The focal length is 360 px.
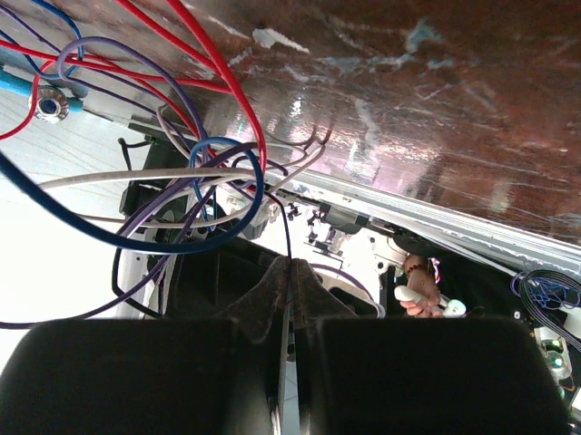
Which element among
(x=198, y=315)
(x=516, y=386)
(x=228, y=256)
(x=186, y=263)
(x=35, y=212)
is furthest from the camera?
(x=35, y=212)

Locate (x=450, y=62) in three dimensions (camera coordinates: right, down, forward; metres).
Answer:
(0.026, -0.026, 0.057)

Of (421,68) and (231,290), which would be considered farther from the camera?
(231,290)

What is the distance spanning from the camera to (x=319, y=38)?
0.067m

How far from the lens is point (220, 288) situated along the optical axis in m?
0.214

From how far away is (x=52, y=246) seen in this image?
0.740m

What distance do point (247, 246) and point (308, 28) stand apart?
0.190 m

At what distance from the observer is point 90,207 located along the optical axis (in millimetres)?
782

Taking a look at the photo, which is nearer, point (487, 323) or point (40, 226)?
point (487, 323)

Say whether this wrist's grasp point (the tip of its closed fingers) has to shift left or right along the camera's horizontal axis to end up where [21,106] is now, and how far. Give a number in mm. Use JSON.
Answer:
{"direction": "left", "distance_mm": 481}

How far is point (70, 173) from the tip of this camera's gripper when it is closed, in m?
0.748

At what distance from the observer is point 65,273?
774 mm

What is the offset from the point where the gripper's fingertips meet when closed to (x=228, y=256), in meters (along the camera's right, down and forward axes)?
(-0.036, 0.005, 0.084)

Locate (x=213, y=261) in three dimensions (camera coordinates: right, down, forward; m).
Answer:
(-0.048, 0.025, 0.219)

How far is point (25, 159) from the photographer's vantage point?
2.180 ft

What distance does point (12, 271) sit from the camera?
0.697 m

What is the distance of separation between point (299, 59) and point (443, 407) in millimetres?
74

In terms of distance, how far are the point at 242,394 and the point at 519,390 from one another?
1.23 inches

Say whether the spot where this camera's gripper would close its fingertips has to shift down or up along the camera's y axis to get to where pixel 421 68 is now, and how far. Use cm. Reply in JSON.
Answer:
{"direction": "up", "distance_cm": 4.5}

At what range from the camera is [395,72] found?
68 mm

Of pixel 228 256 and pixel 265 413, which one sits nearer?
pixel 265 413

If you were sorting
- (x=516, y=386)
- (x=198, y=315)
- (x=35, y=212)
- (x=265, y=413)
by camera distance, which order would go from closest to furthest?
(x=516, y=386) → (x=265, y=413) → (x=198, y=315) → (x=35, y=212)

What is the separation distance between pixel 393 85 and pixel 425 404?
6.4 centimetres

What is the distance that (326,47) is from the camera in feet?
0.228

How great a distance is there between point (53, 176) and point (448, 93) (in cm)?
82.1

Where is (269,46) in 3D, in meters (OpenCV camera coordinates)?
(-0.005, -0.039, 0.079)
